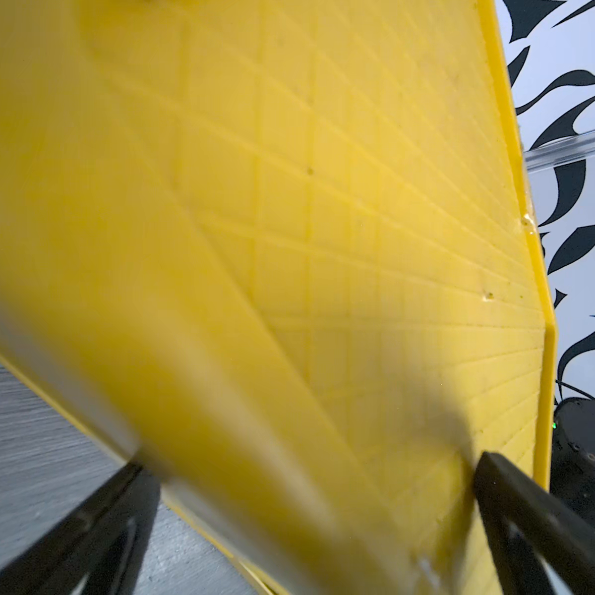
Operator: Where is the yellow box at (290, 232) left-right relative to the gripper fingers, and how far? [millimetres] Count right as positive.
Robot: -3
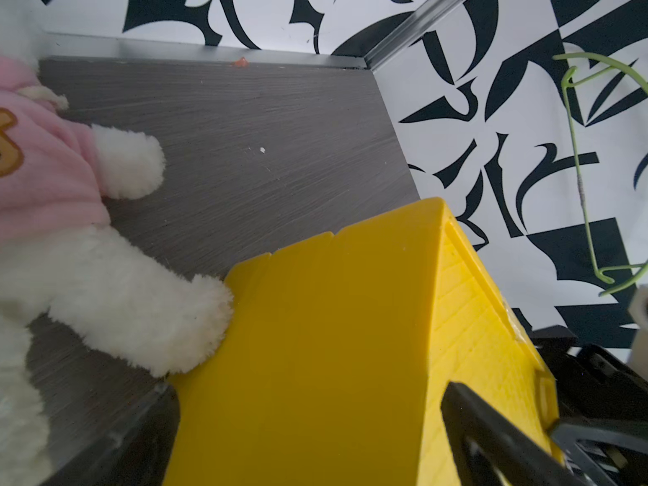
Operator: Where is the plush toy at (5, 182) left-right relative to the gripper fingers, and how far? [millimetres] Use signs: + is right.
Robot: -148
